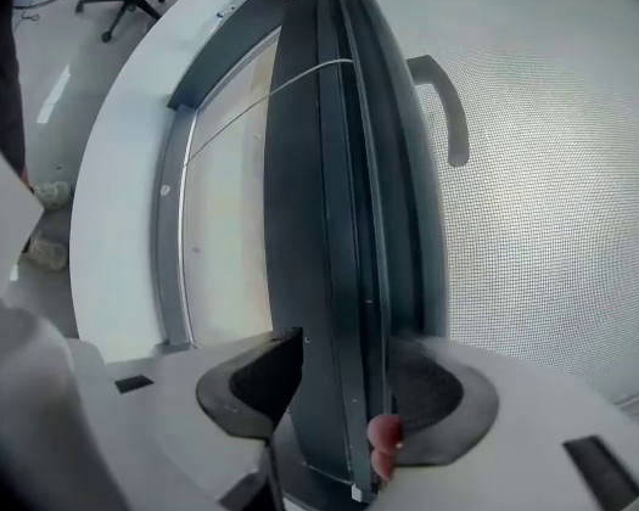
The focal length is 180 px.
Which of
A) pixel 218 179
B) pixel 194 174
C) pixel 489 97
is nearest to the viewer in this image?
pixel 489 97

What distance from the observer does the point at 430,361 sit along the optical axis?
67 mm

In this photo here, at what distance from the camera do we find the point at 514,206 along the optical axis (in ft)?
0.328

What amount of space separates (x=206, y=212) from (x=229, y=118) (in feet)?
0.877

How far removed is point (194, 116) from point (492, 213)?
3.029 feet

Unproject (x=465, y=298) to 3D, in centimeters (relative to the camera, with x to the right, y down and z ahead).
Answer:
(11.8, 3.8, 12.2)

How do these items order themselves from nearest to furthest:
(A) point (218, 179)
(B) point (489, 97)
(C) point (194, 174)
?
(B) point (489, 97) → (A) point (218, 179) → (C) point (194, 174)

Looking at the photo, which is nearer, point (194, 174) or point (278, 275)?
point (278, 275)

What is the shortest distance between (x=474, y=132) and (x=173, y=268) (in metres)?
0.768

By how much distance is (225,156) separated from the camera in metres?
0.409

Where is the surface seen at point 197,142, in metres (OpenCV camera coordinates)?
(-0.431, -0.374, 0.518)

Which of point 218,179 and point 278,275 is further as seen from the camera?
point 218,179

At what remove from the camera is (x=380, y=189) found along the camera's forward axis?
105mm

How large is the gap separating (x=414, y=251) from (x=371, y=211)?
0.036 meters

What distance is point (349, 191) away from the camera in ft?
0.360

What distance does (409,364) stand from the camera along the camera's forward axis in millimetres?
83

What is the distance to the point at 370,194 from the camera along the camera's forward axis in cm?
10.7

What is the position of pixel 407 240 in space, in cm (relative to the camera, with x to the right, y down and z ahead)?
(5.2, -0.9, 10.1)

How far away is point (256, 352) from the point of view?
8.2 centimetres

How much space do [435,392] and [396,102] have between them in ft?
0.556

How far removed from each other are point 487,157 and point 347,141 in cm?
12.1

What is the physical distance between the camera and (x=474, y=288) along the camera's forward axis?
119mm
